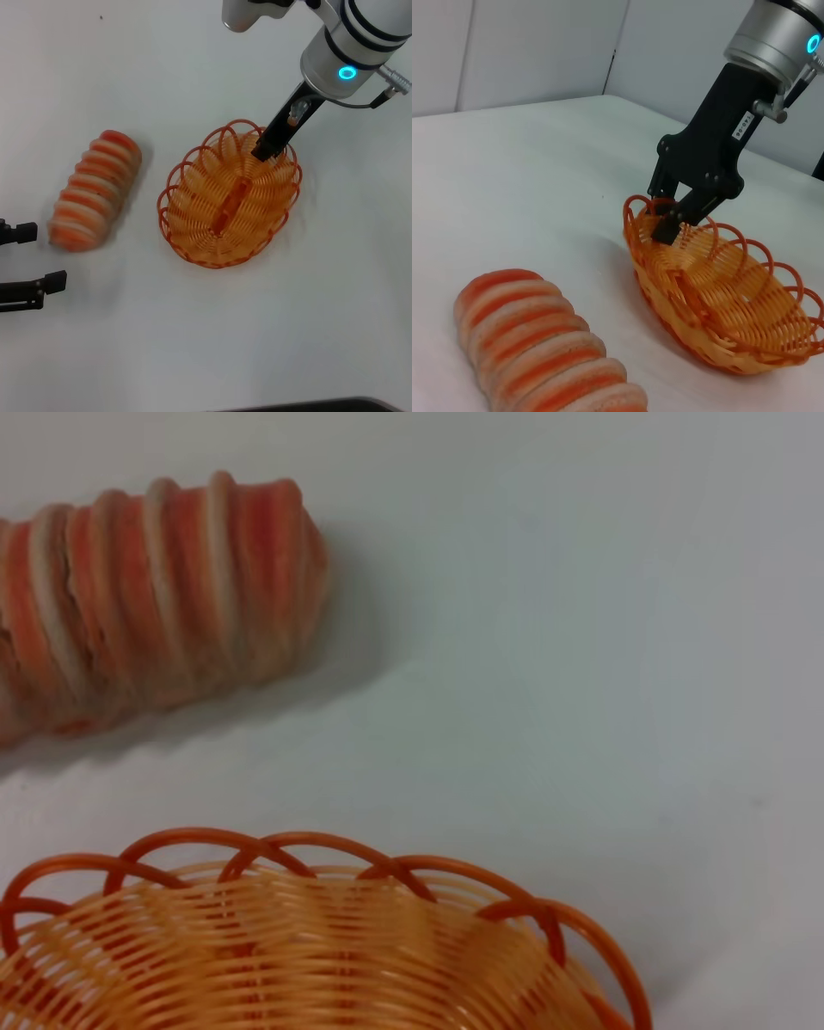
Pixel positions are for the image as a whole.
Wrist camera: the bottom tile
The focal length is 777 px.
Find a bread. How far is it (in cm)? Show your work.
Pixel: (156, 592)
Edges: (129, 495), (176, 706)
Apparent span = sqrt((176 - 129)^2 + (706 - 495)^2) = 216 px
Real span: about 6.0 cm
Distance = focal length * real span / apparent span = 777 * 6.0 / 216 = 21.6 cm
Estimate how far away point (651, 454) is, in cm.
25.2
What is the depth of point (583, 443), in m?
0.255
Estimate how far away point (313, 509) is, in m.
0.254
